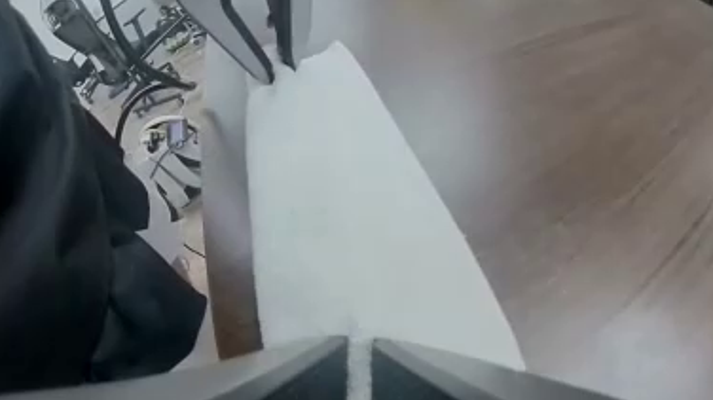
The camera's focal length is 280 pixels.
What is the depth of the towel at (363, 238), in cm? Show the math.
Physical span ≈ 11.1 cm
Edges: (256, 294), (440, 199)
Apparent span = √((440 - 256)² + (294 - 199)²) = 207 px
Depth = focal length · physical span / apparent span = 280 · 11.1 / 207 = 15.0 cm
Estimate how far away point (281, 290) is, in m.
0.140
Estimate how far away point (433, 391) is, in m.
0.070
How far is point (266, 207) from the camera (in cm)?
16.6
